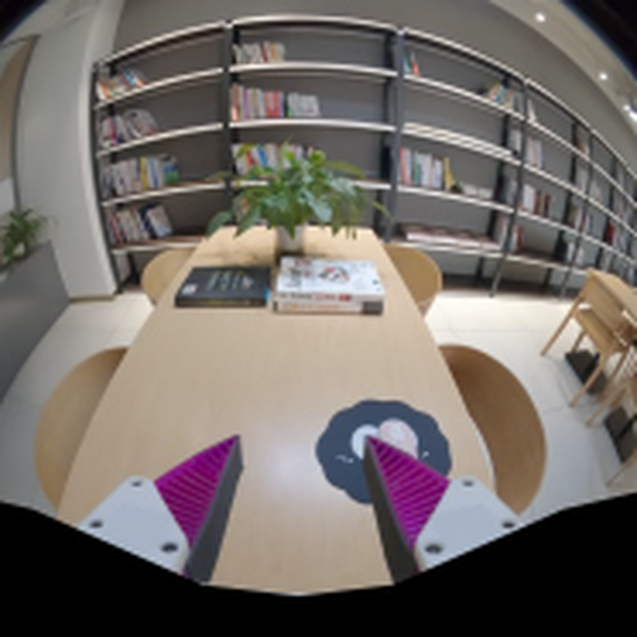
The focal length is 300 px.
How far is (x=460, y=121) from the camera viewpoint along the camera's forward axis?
179.1 cm

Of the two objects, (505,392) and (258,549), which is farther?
(505,392)

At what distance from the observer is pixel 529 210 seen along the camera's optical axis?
6.654ft

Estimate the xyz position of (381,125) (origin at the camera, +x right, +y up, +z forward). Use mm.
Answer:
(428, 1244, 1605)

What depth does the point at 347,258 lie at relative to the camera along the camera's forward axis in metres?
1.004

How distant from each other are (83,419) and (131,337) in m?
1.495

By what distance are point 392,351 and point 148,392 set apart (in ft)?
1.650

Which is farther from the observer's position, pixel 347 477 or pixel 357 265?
pixel 357 265

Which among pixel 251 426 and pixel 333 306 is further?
pixel 333 306

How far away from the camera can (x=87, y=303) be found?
2.150 metres

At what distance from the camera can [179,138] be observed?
1817 mm

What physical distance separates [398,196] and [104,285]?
101.84 inches

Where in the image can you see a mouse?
[402,443]

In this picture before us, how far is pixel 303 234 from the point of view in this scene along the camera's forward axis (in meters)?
0.898

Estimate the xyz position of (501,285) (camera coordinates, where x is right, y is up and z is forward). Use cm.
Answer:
(182.1, 32.8, 255.1)

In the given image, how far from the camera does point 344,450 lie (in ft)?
1.404

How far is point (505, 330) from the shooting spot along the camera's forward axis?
201.9cm

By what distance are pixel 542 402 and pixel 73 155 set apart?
3691mm
